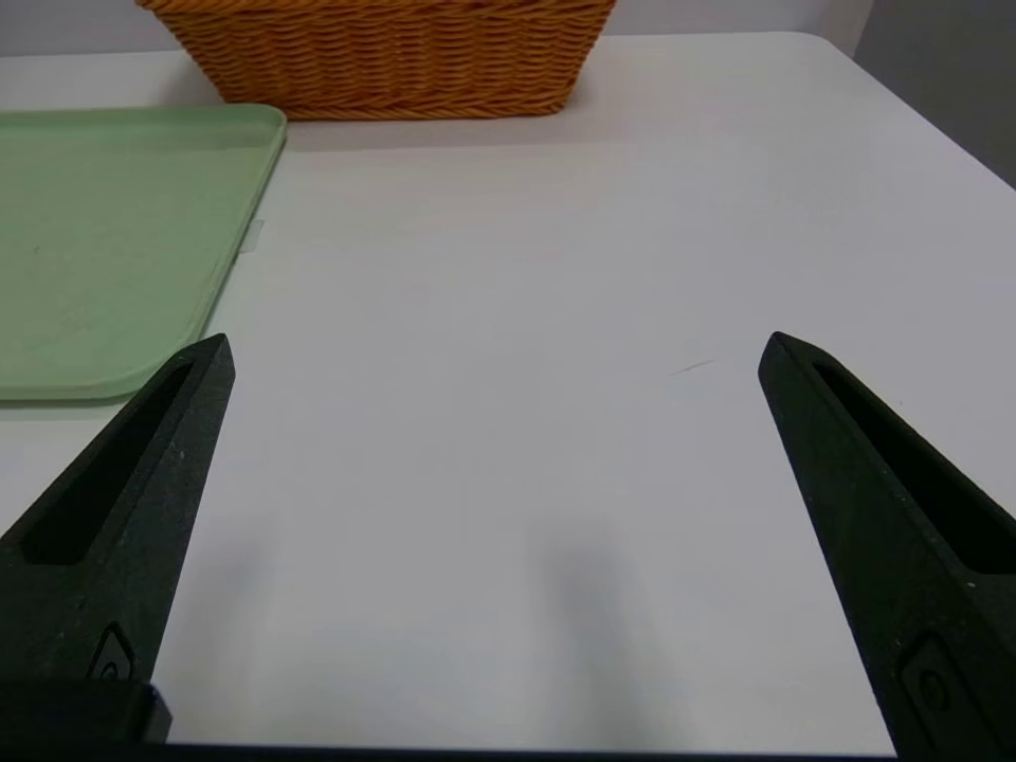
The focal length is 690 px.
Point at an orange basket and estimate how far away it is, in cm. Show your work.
Location: (332, 59)
Opposite edges: (194, 59), (583, 59)
Size in the image = 583 - 194 = 389 px
Physical size: about 23.7 cm
Distance from the camera = focal length * physical size / size in the image = 690 * 23.7 / 389 = 42.0 cm
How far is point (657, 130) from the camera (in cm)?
42.4
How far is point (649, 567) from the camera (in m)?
0.20
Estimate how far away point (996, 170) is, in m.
0.69
